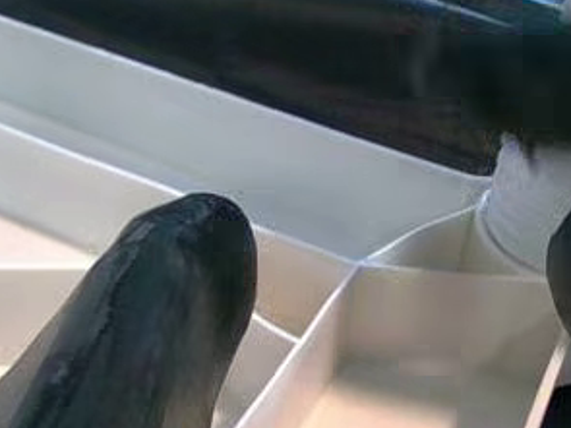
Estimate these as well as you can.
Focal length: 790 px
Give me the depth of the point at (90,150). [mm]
I'd estimate 248 millimetres.
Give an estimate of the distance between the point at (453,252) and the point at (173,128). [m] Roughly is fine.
Close to 0.09 metres.
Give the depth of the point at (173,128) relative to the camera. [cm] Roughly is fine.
Around 23 centimetres.
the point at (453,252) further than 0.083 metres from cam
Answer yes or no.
Yes
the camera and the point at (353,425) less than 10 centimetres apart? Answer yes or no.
No
